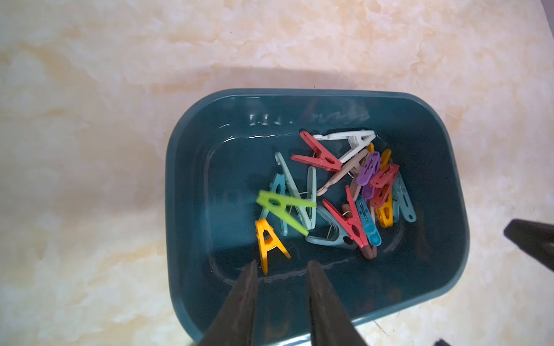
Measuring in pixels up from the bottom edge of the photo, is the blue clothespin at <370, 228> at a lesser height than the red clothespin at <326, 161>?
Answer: yes
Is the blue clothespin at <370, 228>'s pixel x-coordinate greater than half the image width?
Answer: yes
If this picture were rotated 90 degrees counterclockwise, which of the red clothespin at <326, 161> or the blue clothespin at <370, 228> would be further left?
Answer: the red clothespin
